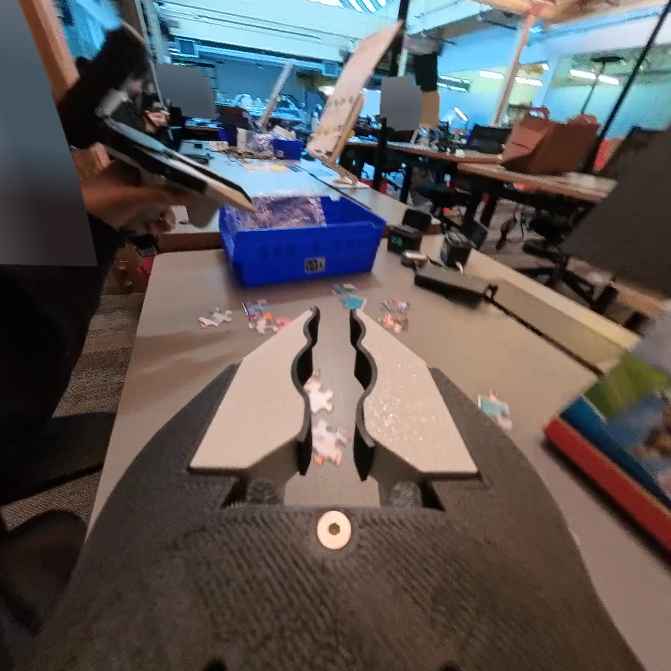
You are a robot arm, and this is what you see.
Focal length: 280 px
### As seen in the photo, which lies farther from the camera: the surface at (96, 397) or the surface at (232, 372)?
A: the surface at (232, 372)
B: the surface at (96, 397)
B: the surface at (96, 397)

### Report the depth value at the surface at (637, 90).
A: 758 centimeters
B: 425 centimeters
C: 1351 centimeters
B: 425 centimeters

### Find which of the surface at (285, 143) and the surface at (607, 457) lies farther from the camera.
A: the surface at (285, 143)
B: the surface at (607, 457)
A: the surface at (285, 143)

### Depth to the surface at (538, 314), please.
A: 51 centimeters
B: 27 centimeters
A: 51 centimeters

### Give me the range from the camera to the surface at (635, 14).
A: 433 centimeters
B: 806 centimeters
A: 433 centimeters

